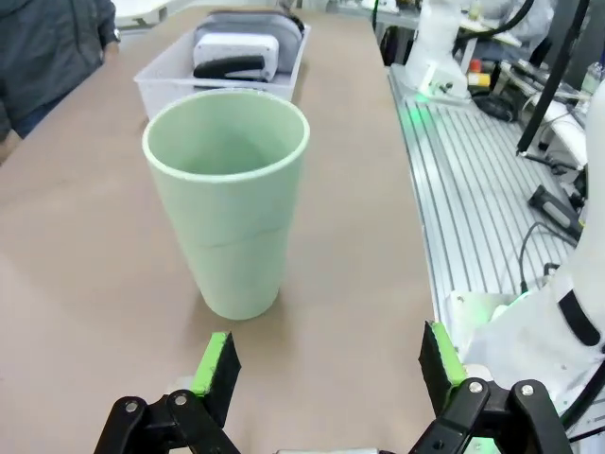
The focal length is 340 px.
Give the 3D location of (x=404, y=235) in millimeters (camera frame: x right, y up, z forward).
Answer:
(106, -2, 347)

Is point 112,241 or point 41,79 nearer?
point 112,241

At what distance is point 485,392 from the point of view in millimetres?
85

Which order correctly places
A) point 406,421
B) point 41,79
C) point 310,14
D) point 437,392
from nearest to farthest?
point 437,392
point 406,421
point 41,79
point 310,14

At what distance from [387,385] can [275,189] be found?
0.181 m

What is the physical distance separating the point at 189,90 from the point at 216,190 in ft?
1.028

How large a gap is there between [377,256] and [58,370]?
0.311 meters

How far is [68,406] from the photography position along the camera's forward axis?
201mm

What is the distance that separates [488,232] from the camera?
55.8 cm

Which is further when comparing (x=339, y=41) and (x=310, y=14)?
(x=310, y=14)

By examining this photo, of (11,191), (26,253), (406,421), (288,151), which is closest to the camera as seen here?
(288,151)

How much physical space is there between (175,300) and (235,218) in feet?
0.493

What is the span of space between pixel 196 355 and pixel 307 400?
92 millimetres

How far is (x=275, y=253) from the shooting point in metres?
0.213

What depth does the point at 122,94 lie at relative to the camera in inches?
19.61

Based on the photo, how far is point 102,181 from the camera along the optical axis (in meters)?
0.361

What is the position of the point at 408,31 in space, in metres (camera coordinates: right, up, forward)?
(0.694, 1.314, 1.901)

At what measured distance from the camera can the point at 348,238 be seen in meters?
0.337

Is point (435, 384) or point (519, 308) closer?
point (435, 384)

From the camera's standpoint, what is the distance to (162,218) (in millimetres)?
332

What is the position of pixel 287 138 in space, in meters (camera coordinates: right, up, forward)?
(-0.009, 0.056, 0.197)

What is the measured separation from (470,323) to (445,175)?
335 mm

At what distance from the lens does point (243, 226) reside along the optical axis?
169 millimetres
